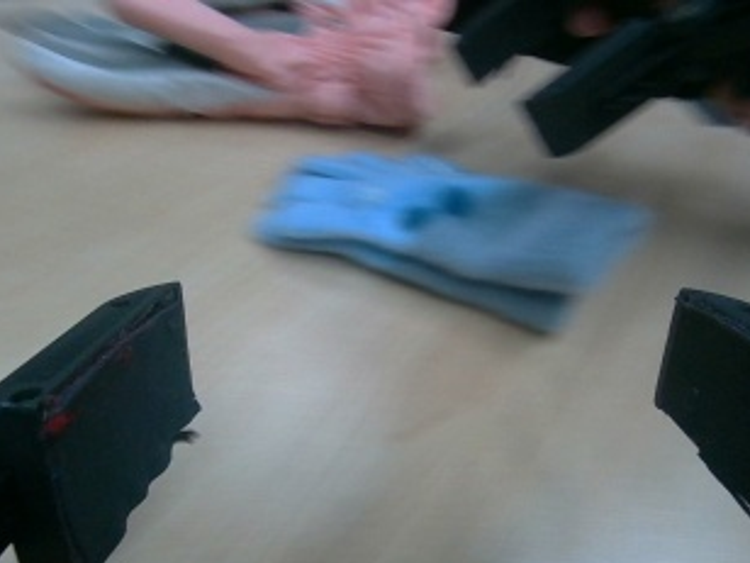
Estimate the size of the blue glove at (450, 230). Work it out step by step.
Real size ≈ 13.2 cm
Opposite edges: (283, 184), (605, 273)
Size in pixels = √((605 − 283)² + (273 − 184)²) = 334 px
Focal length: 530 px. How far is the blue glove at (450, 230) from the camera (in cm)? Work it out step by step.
Distance from the camera = focal length × real size ÷ size in pixels = 530 × 13.2 ÷ 334 = 20.9 cm
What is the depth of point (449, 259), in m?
0.187
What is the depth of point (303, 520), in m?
0.128
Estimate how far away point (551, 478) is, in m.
0.143
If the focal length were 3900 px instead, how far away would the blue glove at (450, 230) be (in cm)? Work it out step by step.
Distance from the camera = focal length × real size ÷ size in pixels = 3900 × 13.2 ÷ 334 = 154.1 cm
